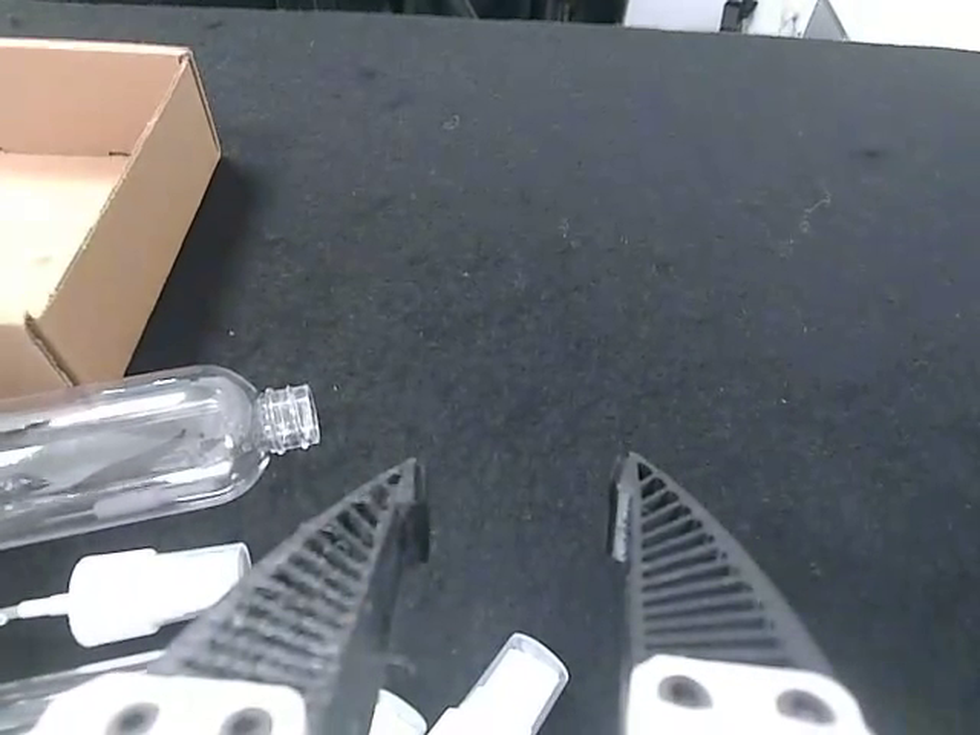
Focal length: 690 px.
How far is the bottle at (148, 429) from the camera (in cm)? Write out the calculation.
True size ≈ 4.0 cm
Edges: (138, 376), (165, 514)
Size in pixels = √((165 - 138)² + (514 - 376)²) = 141 px
Distance from the camera = focal length · true size / size in pixels = 690 · 4.0 / 141 = 19.6 cm
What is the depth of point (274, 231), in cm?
27.9
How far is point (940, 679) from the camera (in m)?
0.18
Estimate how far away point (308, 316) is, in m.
0.25
